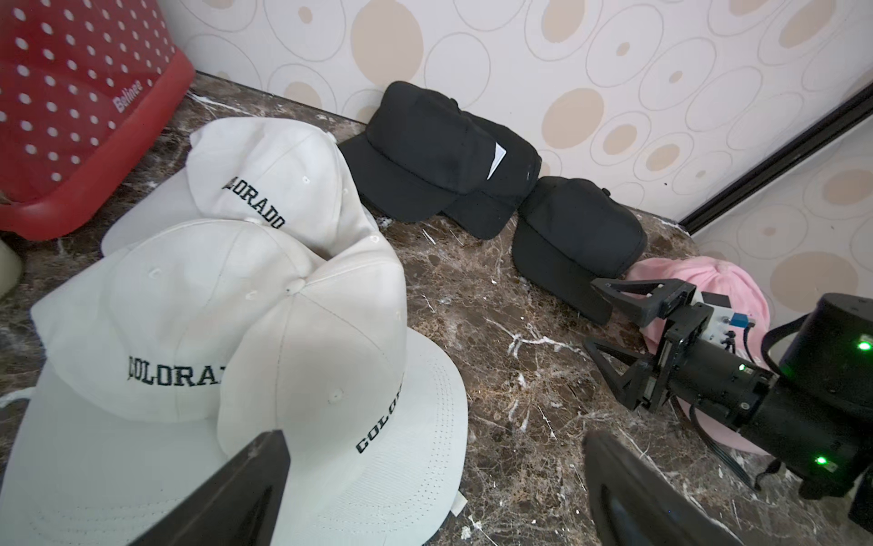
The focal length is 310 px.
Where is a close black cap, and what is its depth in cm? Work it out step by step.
Pixel: (580, 237)
Endpoints: (521, 205), (623, 272)
Size in pixels = √((623 - 521)² + (272 - 205)²) = 122 px
Real size ≈ 18.2 cm
Distance from the camera = focal length · real size / size in pixels = 310 · 18.2 / 122 = 46.2 cm
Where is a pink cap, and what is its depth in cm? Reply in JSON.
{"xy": [719, 277], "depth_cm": 42.5}
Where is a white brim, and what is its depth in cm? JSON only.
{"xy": [101, 472], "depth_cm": 19.3}
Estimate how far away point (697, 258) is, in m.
0.453
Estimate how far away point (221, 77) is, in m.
0.459
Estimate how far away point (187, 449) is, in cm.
21.0
